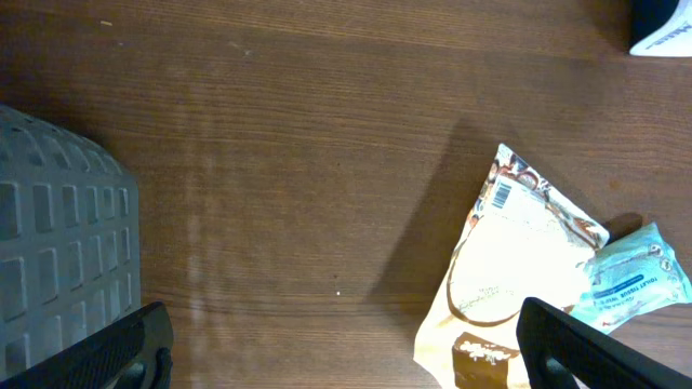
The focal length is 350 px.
Q: Gust hitting the barcode label at pixel 503,190 on its outward-facing side: would it move right or left in the photo?
A: left
Q: The grey crate at pixel 68,189 would vanish from the frame earliest under a pan in which direction, left or right?
A: right
